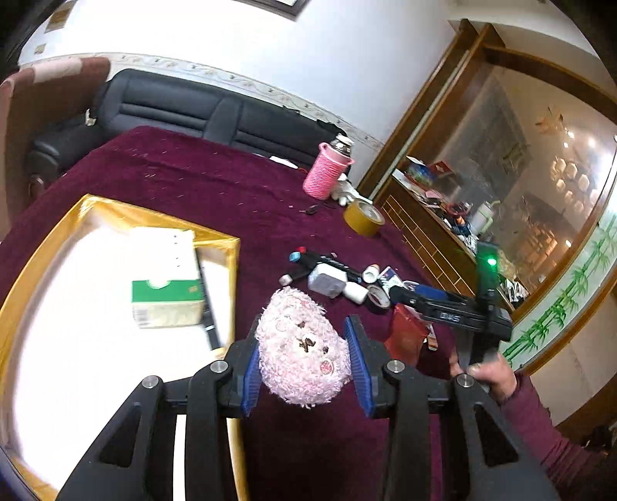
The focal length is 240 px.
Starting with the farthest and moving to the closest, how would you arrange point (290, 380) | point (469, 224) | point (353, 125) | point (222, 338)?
point (353, 125) > point (469, 224) > point (222, 338) > point (290, 380)

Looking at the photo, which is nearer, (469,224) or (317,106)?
(469,224)

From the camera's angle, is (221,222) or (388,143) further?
(388,143)

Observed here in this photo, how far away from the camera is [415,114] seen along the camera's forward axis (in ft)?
4.582

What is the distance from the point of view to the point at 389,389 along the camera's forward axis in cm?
6.8

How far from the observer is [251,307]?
27.3 cm

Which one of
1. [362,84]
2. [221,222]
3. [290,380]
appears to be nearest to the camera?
[290,380]

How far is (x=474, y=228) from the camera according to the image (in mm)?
1079

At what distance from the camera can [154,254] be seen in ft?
0.648

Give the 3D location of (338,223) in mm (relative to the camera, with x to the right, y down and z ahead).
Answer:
(78, -88, 581)

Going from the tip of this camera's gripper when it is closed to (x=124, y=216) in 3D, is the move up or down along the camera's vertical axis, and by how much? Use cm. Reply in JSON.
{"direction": "up", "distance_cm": 8.6}

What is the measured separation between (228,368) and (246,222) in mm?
345

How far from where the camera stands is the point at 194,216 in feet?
1.112

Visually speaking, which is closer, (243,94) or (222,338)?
(222,338)

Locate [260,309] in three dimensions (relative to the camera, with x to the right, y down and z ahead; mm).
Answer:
(-57, 60, 278)

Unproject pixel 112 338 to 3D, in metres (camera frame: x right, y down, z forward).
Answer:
(-0.177, 0.072, 0.151)

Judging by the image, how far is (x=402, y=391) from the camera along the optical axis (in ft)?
0.206

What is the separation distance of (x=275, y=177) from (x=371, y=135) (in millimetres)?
1543

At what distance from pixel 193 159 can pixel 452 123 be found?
167.3 centimetres

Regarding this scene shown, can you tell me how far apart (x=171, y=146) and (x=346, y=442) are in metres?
0.668

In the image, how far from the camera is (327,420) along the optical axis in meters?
0.205

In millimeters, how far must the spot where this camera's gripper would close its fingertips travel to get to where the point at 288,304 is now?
26

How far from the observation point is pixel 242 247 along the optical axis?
34.3 cm

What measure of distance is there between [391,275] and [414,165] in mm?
1138

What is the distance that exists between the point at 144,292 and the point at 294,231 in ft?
1.050

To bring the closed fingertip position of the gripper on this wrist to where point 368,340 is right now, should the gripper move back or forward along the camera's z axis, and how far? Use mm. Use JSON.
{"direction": "back", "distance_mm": 36}

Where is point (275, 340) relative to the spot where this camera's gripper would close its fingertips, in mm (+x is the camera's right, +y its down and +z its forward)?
(-13, -2, -37)
